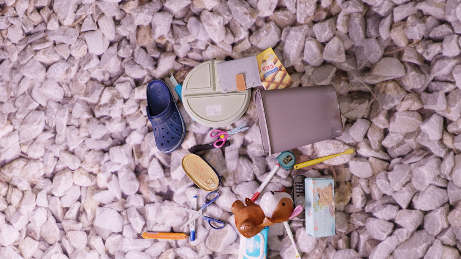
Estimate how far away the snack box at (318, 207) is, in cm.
100.9
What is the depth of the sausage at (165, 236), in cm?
109.7
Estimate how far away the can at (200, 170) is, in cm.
107.9
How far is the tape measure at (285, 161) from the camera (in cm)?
105.5
